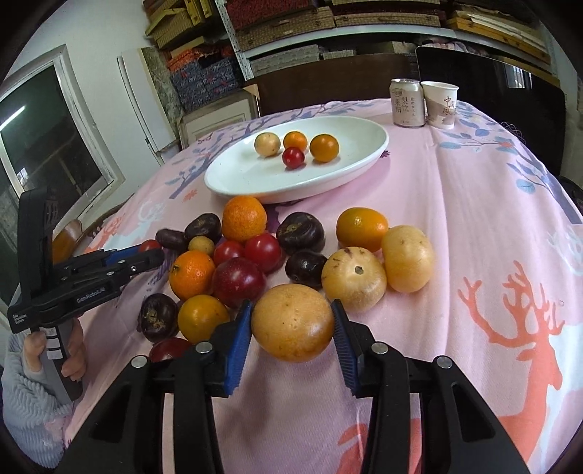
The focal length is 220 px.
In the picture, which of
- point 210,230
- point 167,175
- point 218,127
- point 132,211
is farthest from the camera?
point 218,127

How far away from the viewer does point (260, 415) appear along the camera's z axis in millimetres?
106

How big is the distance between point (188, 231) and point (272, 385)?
6.97 inches

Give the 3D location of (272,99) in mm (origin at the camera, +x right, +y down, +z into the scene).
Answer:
(-114, -819, 1031)

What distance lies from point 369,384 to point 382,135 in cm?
28.0

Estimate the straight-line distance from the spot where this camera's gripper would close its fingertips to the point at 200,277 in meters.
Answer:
0.081

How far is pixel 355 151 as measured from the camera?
0.908 feet

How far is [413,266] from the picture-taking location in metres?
0.118

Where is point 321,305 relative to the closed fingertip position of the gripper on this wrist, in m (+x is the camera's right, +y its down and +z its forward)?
(0.013, -0.009, -0.021)

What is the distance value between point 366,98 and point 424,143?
87.3 cm

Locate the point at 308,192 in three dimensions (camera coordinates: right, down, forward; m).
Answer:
(0.014, -0.053, 0.207)

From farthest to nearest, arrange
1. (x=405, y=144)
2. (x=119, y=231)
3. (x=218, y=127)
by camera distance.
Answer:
1. (x=218, y=127)
2. (x=119, y=231)
3. (x=405, y=144)

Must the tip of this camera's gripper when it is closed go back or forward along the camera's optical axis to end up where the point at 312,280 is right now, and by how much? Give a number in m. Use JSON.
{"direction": "forward", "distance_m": 0.020}

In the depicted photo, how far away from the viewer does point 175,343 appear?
0.402 feet

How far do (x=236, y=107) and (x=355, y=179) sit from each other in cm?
118.1

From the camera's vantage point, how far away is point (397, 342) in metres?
0.114

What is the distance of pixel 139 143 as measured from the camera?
1.074 metres

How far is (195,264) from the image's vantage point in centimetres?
16.5

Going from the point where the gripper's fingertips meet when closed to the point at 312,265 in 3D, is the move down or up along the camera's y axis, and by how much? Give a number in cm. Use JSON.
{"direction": "up", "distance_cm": 2.5}

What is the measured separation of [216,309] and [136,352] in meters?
0.113

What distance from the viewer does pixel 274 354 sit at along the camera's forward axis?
0.101 meters

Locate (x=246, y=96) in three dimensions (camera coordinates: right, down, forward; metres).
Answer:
(-0.261, -0.846, 1.023)

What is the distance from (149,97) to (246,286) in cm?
164.1

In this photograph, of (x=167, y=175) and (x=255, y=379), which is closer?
(x=255, y=379)

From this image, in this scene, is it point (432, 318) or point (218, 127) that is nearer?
point (432, 318)

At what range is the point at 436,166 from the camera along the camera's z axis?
22.0cm

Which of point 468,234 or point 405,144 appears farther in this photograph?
point 405,144
